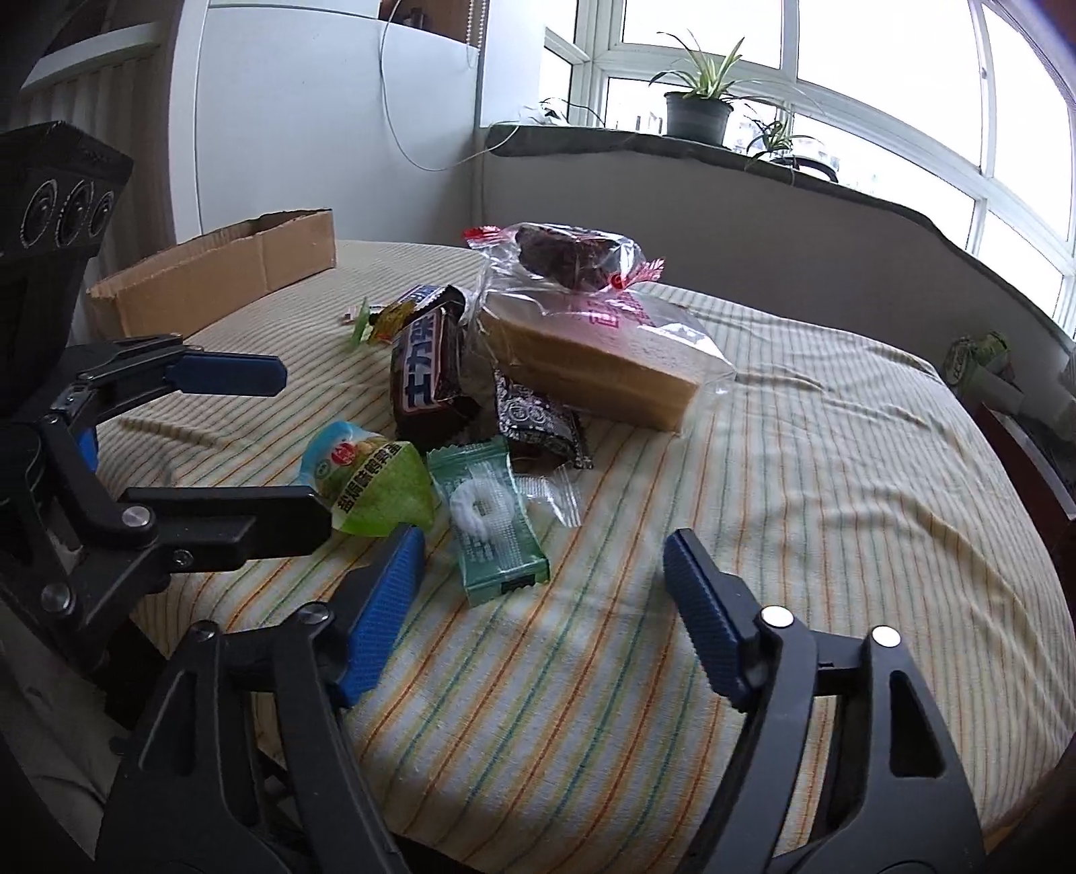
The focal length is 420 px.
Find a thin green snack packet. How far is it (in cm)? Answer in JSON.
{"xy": [502, 557], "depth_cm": 11.2}
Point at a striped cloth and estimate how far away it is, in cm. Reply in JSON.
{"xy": [551, 727], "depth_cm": 8.0}
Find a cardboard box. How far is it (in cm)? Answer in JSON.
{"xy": [207, 277], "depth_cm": 23.9}
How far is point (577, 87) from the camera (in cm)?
113.5
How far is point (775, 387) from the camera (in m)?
0.229
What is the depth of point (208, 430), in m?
0.154
